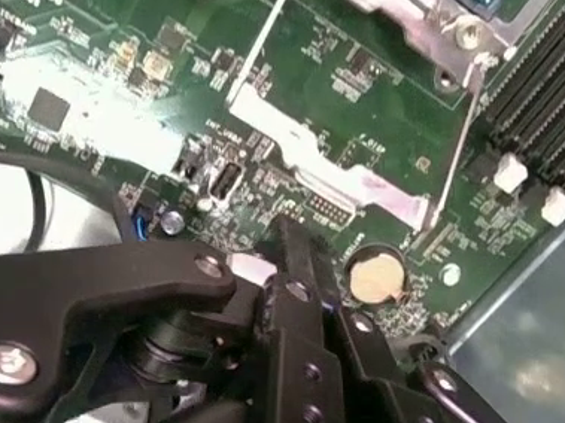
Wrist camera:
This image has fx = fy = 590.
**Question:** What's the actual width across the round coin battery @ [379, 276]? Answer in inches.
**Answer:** Approximately 0.8 in.

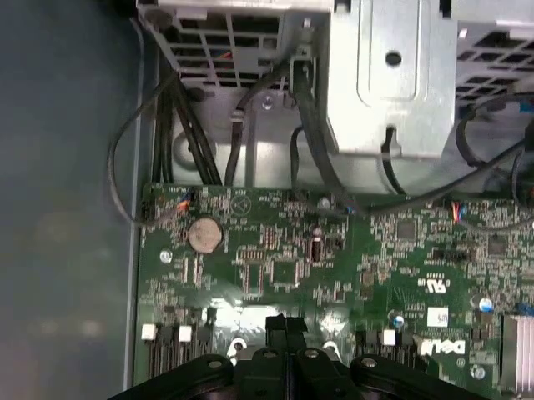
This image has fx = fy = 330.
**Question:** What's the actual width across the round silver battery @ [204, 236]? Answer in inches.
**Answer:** Approximately 0.8 in.

